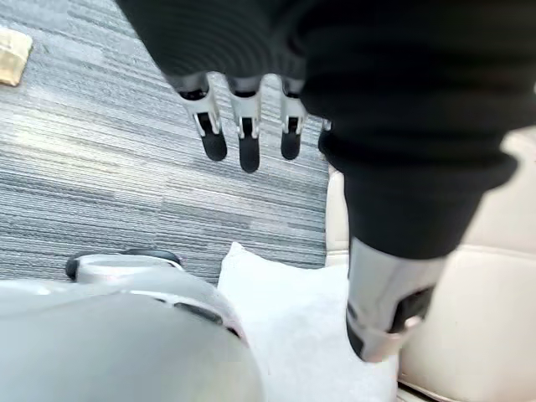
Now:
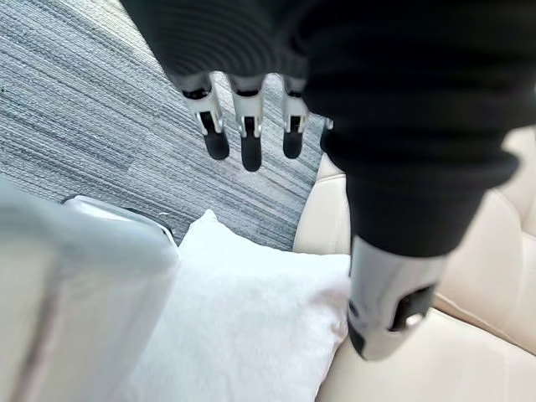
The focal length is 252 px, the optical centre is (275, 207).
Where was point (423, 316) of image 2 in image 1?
on the gripper
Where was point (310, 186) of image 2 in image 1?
[324, 248]
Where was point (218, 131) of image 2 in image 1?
on the gripper
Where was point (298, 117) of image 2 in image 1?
on the gripper
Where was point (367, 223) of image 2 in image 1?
on the gripper
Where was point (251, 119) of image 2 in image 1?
on the gripper
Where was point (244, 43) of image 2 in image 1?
on the gripper
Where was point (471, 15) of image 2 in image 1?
on the gripper
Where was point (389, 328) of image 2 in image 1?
on the gripper
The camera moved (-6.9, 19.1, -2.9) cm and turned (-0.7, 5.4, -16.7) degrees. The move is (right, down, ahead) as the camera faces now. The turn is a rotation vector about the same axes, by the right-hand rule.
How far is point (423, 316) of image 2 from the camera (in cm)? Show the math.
Same point in image 1: it moves with the camera, so can't triangulate
Depth ~ 7.8 cm
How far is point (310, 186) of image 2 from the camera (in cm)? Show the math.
Same point in image 1: (324, 248)
Lens distortion: small
Without the rotation = (324, 248) rotated by (0.7, -5.4, 16.7) degrees = (287, 253)
Parallax in y = 253 - 186 = 67 px
Pixels from centre = 253 - 207 = 46 px
Depth = (focal length * move down - pixels from centre * move ahead) / parallax = (252 * 19.1 - 46 * (-2.9)) / 67 = (4813.2 - (-133.4)) / 67 = 4946.6 / 67 = 73.8 cm
